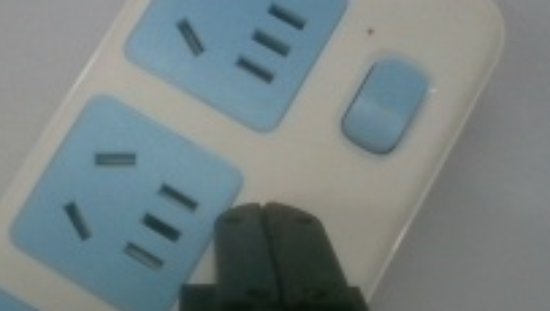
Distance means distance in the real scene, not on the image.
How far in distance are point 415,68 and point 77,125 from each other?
0.215ft

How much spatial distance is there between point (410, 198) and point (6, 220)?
0.076 m

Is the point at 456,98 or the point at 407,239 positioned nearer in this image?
the point at 456,98

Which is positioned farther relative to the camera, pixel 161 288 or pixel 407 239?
pixel 407 239

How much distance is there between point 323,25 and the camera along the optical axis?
119 millimetres

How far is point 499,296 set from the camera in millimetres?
142

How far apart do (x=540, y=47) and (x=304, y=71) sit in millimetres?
72

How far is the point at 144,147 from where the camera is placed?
0.110 meters

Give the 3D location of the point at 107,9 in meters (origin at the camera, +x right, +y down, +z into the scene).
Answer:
(-0.042, -0.037, 0.148)

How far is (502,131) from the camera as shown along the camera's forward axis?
0.494ft

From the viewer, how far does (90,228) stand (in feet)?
0.348

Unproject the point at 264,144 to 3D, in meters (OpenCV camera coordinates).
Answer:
(-0.002, -0.002, 0.113)

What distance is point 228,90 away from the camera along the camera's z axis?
114mm

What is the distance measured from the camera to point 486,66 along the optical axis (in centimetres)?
12.1

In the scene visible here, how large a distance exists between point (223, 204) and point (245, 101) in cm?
2.0

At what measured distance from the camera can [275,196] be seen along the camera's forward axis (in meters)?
0.111

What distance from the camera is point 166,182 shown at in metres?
0.109

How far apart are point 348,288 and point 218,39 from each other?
0.060 m

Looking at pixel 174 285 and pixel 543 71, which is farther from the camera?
pixel 543 71

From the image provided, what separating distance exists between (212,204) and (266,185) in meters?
0.011

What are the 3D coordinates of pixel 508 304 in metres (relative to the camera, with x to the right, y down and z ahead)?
(0.054, 0.035, 0.141)
